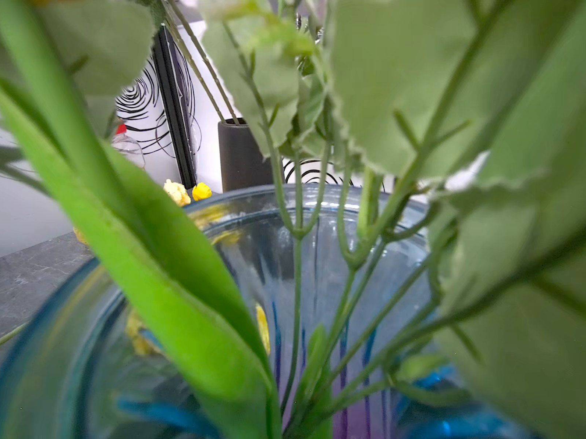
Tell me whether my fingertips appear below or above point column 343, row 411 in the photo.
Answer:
above
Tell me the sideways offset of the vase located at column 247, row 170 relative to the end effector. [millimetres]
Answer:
left: 78 millimetres
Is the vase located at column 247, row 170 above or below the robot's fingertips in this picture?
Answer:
above
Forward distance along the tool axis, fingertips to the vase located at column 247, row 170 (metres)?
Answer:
0.230 metres
